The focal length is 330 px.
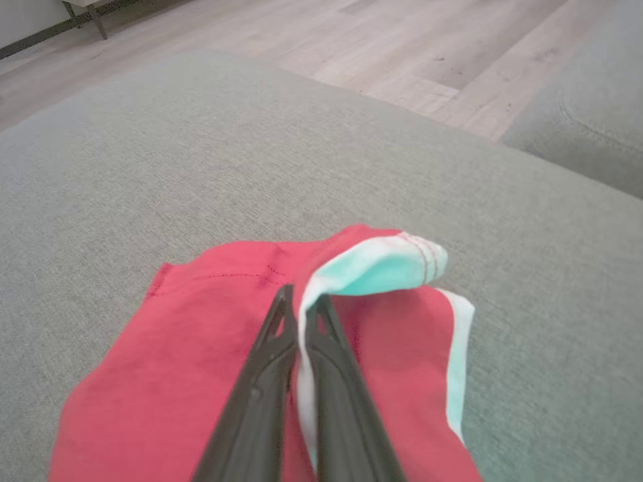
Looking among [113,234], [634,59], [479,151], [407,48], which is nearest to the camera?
[113,234]

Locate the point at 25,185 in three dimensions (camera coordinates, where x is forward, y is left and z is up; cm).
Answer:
(25.0, 24.2, 4.6)

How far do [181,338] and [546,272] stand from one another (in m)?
0.178

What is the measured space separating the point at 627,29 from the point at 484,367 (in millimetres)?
558

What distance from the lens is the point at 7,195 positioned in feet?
0.808

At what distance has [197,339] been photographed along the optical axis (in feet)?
0.417

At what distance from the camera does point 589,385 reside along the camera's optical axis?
0.443ft

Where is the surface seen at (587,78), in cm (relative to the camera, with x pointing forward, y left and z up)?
(38.3, -29.1, 17.8)

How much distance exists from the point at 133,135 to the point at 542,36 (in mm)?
1487

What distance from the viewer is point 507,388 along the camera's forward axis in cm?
13.5

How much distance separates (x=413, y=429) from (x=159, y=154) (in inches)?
10.09

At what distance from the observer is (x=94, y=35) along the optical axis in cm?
154.4

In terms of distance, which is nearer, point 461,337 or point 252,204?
point 461,337

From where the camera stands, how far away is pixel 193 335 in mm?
128

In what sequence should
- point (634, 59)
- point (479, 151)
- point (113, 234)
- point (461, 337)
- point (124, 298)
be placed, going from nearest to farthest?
point (461, 337) → point (124, 298) → point (113, 234) → point (479, 151) → point (634, 59)

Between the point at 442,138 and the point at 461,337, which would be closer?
the point at 461,337

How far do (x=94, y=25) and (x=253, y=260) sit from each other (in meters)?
2.165

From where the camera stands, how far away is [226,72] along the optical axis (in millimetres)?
363

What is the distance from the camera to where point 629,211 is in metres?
0.211

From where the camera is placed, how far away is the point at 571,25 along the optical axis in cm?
129.4

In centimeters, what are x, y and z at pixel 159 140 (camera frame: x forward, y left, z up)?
(27.2, 13.5, 8.4)

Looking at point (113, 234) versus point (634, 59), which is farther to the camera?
point (634, 59)

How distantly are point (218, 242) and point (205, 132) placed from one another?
0.417 ft
